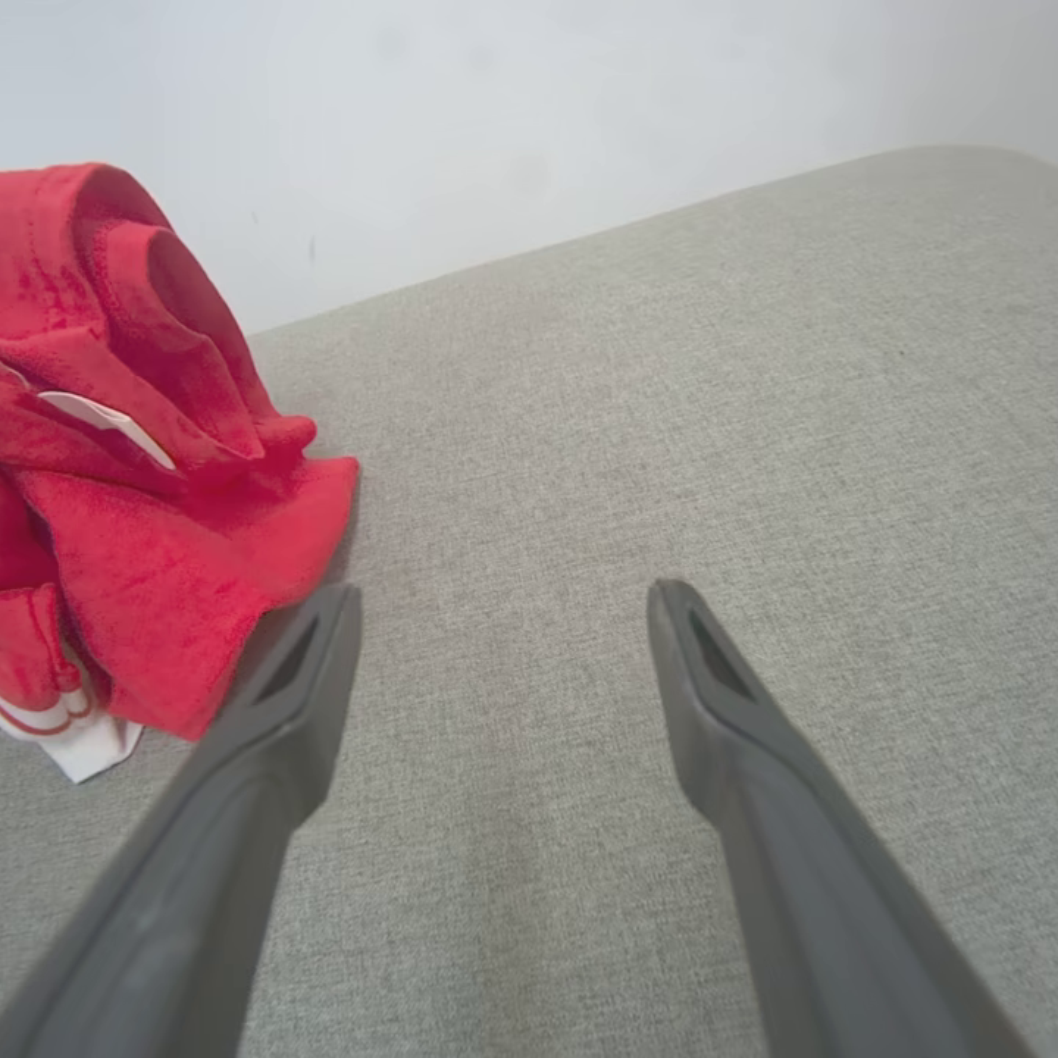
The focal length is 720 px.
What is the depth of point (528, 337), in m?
0.342
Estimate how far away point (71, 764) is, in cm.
22.1
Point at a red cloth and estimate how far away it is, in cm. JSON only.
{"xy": [75, 563], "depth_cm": 19.7}
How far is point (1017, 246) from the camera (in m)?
0.313
